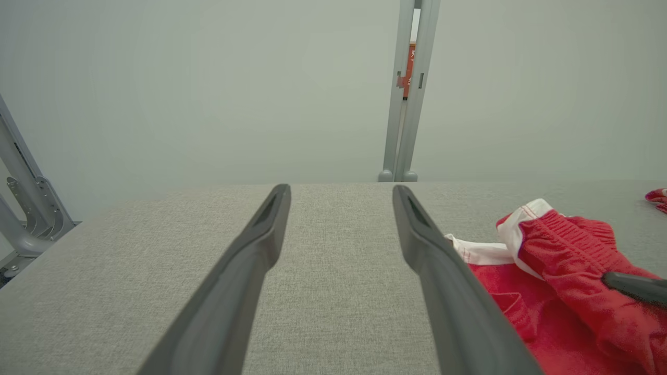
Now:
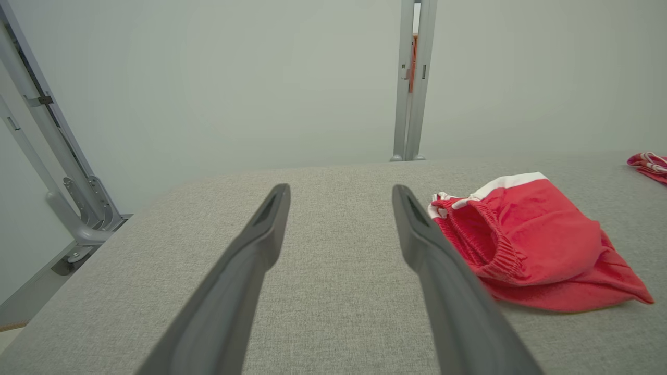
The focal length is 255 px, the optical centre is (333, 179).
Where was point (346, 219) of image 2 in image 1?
[323, 266]
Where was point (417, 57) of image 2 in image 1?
[414, 65]
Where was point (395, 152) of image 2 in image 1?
[384, 167]
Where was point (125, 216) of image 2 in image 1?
[76, 224]
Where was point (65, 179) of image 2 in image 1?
[9, 179]
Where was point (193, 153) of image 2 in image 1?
[157, 157]
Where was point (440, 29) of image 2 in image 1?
[440, 35]
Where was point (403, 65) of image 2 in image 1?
[398, 73]
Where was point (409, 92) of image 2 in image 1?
[404, 103]
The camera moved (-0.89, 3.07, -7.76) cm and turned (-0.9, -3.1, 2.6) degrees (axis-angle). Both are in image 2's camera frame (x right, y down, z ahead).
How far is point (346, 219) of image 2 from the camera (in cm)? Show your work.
Same point in image 1: (323, 266)
Lens distortion: small
Corrected for the turn = (323, 266) rotated by (0.9, 3.1, -2.6) degrees = (341, 262)
Parallax in y = 262 - 219 = 43 px
Pixels from centre = 262 - 179 = 83 px
Depth = (focal length * move down - pixels from centre * move ahead) / parallax = (255 * 3.07 - 83 * (-7.76)) / 43 = (782.85 - (-644.08)) / 43 = 1426.93 / 43 = 33.2 cm
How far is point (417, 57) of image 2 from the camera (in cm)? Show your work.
Same point in image 1: (414, 65)
Lens distortion: small
Corrected for the turn = (414, 65) rotated by (0.9, 3.1, -2.6) degrees = (425, 54)
Parallax in x = 425 - 417 = 8 px, too small to triangulate
Estimated depth: about 65.0 cm
